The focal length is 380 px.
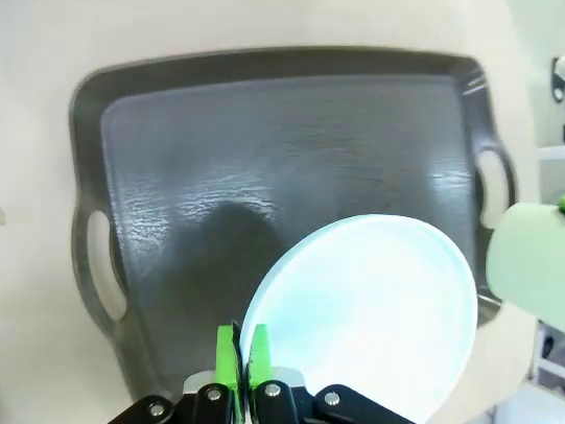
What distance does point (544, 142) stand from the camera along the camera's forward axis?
1649 mm

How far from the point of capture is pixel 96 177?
0.844 feet

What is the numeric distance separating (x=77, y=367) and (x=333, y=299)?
242 millimetres

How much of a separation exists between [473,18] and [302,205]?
0.316 m

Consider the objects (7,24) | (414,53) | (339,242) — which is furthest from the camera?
(414,53)

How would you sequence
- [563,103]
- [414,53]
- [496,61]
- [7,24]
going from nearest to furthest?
[7,24], [414,53], [496,61], [563,103]

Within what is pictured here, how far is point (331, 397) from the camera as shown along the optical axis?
0.101m

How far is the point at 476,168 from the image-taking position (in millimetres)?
373

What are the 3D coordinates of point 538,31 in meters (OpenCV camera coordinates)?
(1.449, -1.041, 1.632)

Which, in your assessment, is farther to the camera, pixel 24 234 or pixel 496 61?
pixel 496 61

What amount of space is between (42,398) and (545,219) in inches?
15.87

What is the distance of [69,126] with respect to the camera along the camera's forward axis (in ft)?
0.780

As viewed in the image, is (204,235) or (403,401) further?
(204,235)

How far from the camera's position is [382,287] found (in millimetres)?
166

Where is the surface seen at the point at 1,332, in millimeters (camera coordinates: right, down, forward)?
(-239, 100, 248)

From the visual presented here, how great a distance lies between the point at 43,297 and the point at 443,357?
11.40 inches

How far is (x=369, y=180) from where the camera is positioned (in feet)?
1.094

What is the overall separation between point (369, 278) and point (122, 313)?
0.687ft

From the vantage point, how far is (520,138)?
403 mm

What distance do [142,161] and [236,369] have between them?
20.3cm

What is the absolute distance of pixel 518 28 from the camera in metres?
1.572

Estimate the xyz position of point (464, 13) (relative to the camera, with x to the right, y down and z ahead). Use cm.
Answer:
(21.3, -23.6, 36.8)

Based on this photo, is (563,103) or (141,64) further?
(563,103)
